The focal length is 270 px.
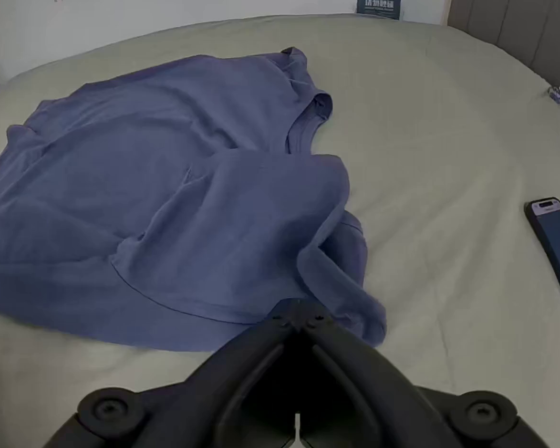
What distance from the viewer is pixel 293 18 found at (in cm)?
67.7

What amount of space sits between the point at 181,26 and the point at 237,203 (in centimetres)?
92.5

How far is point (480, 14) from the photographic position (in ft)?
1.637

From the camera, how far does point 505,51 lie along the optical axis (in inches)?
17.90

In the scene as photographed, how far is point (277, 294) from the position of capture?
19.2 cm

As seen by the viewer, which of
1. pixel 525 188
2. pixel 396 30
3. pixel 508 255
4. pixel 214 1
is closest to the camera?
pixel 508 255

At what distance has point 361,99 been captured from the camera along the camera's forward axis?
352 millimetres

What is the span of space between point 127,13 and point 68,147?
0.813 metres

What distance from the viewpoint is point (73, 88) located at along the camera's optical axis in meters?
0.479

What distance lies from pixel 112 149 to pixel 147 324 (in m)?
0.239

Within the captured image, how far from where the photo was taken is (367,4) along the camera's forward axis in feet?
2.399

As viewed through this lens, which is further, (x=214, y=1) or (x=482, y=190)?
(x=214, y=1)

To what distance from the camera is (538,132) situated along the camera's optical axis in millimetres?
280

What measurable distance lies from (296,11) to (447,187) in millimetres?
892

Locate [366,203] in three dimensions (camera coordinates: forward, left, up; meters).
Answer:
(0.250, -0.082, 0.019)

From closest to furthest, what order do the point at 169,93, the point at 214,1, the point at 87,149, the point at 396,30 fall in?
the point at 87,149, the point at 169,93, the point at 396,30, the point at 214,1

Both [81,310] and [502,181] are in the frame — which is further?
[502,181]

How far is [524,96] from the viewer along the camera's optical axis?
33.1 centimetres

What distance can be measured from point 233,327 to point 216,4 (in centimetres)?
101.5

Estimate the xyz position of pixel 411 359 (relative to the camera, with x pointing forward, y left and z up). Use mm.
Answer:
(168, -92, -102)

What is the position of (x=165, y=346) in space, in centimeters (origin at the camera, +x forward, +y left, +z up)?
(17.9, 8.5, -9.2)

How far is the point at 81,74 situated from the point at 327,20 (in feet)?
2.454

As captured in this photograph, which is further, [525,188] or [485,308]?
[525,188]
